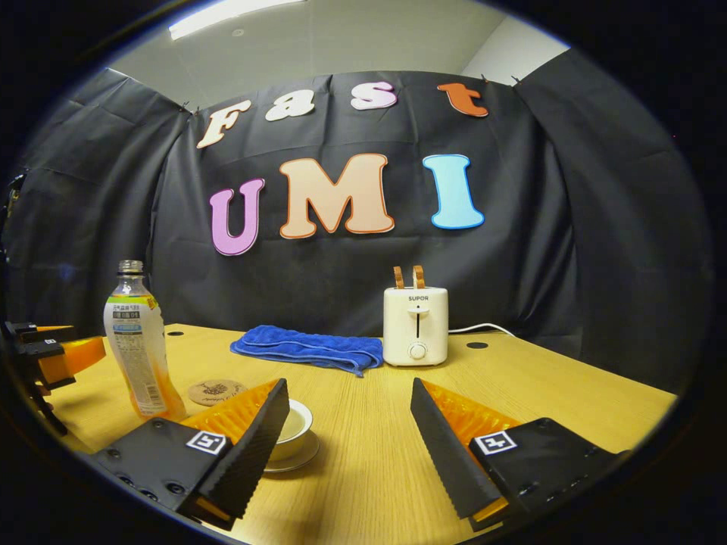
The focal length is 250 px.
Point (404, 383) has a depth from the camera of 34.8 cm.
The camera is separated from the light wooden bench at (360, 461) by 15.8 cm.
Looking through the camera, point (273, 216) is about 78.0 cm away.
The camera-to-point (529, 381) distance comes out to 28.1 cm.
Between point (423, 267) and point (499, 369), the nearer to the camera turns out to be point (499, 369).
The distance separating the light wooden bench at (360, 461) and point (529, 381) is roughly 29.0 cm.
